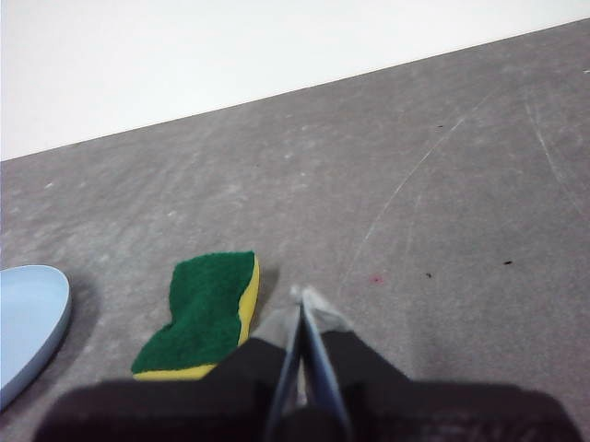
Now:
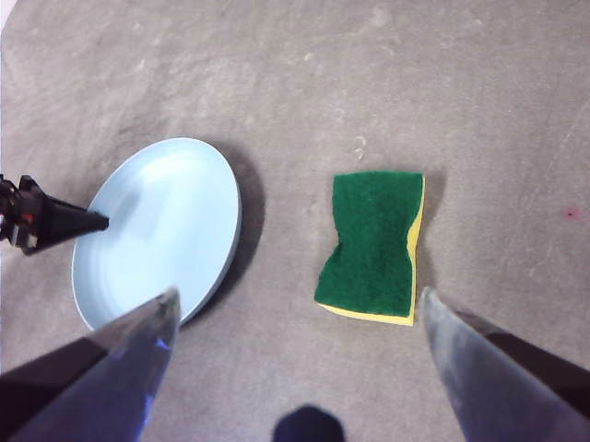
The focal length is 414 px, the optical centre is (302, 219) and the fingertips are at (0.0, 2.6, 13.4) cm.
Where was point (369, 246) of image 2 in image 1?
[199, 306]
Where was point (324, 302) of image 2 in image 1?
[141, 368]
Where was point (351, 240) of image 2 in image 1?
[183, 310]
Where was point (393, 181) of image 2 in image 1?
[228, 258]
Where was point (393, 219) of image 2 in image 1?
[225, 285]
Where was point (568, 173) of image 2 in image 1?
[371, 255]
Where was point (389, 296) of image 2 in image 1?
[214, 344]
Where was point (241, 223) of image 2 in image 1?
[64, 330]
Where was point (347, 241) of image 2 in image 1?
[178, 316]
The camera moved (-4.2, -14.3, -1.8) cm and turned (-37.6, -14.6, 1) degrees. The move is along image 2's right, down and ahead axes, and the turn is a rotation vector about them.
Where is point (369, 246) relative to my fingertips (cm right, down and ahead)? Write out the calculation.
Match in image 1: (199, 306)
Lens distortion: small
Corrected for the turn = (199, 306) rotated by (37.6, 14.6, -1) degrees = (305, 20)
Shift in y = 20 − 246 = -226 px
Pixels from centre = 20 − 219 = -199 px
Depth = (focal length × move down − pixels from centre × move ahead) / shift = (414 × (-14.3) − (-199) × (-1.8)) / (-226) = (-5920.2 − 358.2) / (-226) = -6278.4 / (-226) = 27.8 cm
Right of the camera = (x − centre x) × depth / focal length = (369 − 302) × 27.8 / 414 = 4.5 cm
Down from the camera = (y − centre y) × depth / focal length = (246 − 219) × 27.8 / 414 = 1.8 cm
Offset = (right, down, depth) − fingertips = (4.5, 1.8, 27.8) − (0.0, 2.6, 13.4) = (4.5, -0.8, 14.4) cm
Between the fingers? no
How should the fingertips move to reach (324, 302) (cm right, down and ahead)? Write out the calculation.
Match in image 1: (141, 368)
Lens distortion: small
Corrected for the turn = (141, 368) rotated by (37.6, 14.6, -1) degrees = (258, 86)
Shift in y = 86 − 302 = -216 px
Pixels from centre = 86 − 219 = -133 px
Depth = (focal length × move down − pixels from centre × move ahead) / shift = (414 × (-14.3) − (-133) × (-1.8)) / (-216) = (-5920.2 − 239.4) / (-216) = -6159.6 / (-216) = 28.5 cm
Right of the camera = (x − centre x) × depth / focal length = (324 − 302) × 28.5 / 414 = 1.5 cm
Down from the camera = (y − centre y) × depth / focal length = (302 − 219) × 28.5 / 414 = 5.7 cm
Offset = (right, down, depth) − fingertips = (1.5, 5.7, 28.5) − (0.0, 2.6, 13.4) = (1.5, 3.1, 15.1) cm
Between the fingers? no
